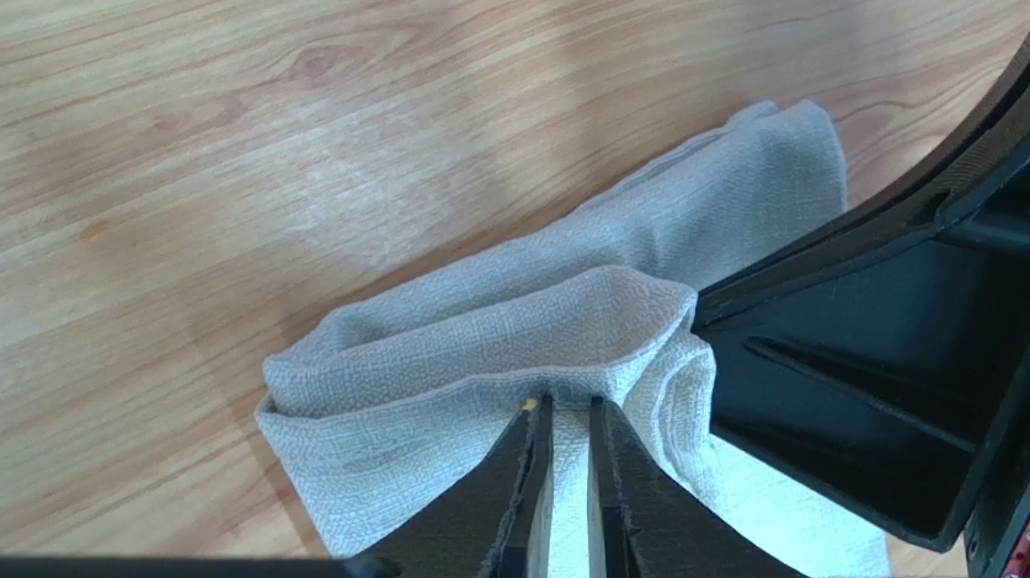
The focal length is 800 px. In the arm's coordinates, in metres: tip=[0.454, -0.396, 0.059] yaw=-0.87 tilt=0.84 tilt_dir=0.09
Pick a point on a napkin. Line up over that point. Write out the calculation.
Napkin: pixel (516, 349)
Spot straight below the gripper: (474, 368)
Offset right in the image: about -0.002 m
Offset up in the image: about 0.010 m
Image right, in the arm's axes = (cos(yaw), sin(yaw)) = (cos(-0.87), sin(-0.87)) = (0.645, -0.764)
Image up, in the arm's axes = (-sin(yaw), cos(yaw)) = (0.764, 0.645)
Move = offset right * image right + offset up * image up = -0.002 * (0.645, -0.764) + 0.010 * (0.764, 0.645) = (0.006, 0.008) m
Goal = tip + move = (0.454, -0.396) + (0.006, 0.008) = (0.460, -0.388) m
Length of the move = sqrt(0.006^2 + 0.008^2) = 0.010 m
Lined up to begin with (within 0.02 m)? 0.010 < 0.02, so yes
